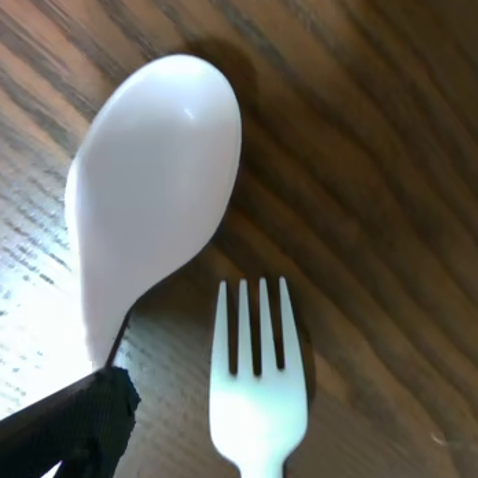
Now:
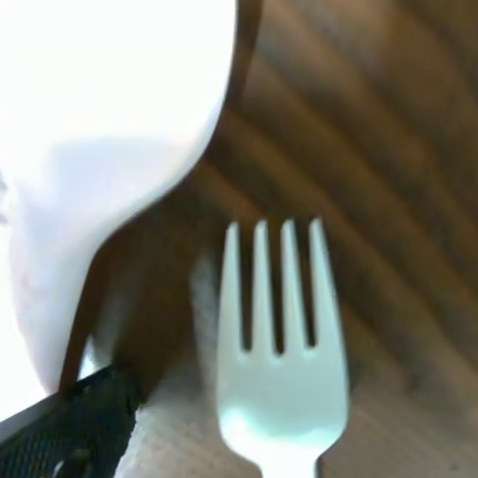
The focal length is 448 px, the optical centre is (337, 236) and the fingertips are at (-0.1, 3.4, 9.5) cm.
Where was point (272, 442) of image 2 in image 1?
[250, 446]
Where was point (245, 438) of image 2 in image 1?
[229, 443]
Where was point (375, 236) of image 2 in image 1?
[325, 287]
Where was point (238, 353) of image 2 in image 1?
[226, 376]
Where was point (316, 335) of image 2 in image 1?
[284, 361]
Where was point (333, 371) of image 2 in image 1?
[296, 388]
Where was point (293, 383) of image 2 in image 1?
[267, 399]
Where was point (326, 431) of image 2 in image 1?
[290, 437]
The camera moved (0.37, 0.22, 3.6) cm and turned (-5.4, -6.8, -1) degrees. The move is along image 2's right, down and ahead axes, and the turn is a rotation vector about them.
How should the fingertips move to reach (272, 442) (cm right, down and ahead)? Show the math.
Same point in image 1: (250, 446)
Lens distortion: small
Without the rotation = (250, 446) rotated by (5.4, 6.8, 1) degrees = (303, 393)
Disparity in y = 393 - 442 = -49 px
Pixels from centre = 393 - 236 = 157 px
Depth = (focal length · move down - pixels from centre · move ahead) / disparity = (448 · 0.22 - 157 · 3.6) / (-49) = (98.56 - 565.2) / (-49) = -466.64 / (-49) = 9.5 cm
Right of the camera = (x - centre x) · depth / focal length = (272 - 337) · 9.5 / 448 = -1.4 cm
Down from the camera = (y - centre y) · depth / focal length = (442 - 236) · 9.5 / 448 = 4.4 cm
From the fingertips = (right, down, depth) - fingertips = (-1.4, 4.4, 9.5) - (-0.1, 3.4, 9.5) = (-1.3, 1.0, 0.0) cm
Between the fingers? yes
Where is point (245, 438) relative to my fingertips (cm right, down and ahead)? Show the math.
Same point in image 1: (229, 443)
Lens distortion: small
Without the rotation = (229, 443) rotated by (5.4, 6.8, 1) degrees = (284, 389)
Disparity in y = 389 - 438 = -49 px
Pixels from centre = 389 - 236 = 153 px
Depth = (focal length · move down - pixels from centre · move ahead) / disparity = (448 · 0.22 - 153 · 3.6) / (-49) = (98.56 - 550.8) / (-49) = -452.24 / (-49) = 9.2 cm
Right of the camera = (x - centre x) · depth / focal length = (245 - 337) · 9.2 / 448 = -1.9 cm
Down from the camera = (y - centre y) · depth / focal length = (438 - 236) · 9.2 / 448 = 4.1 cm
From the fingertips = (right, down, depth) - fingertips = (-1.9, 4.1, 9.2) - (-0.1, 3.4, 9.5) = (-1.8, 0.7, -0.3) cm
Between the fingers? yes
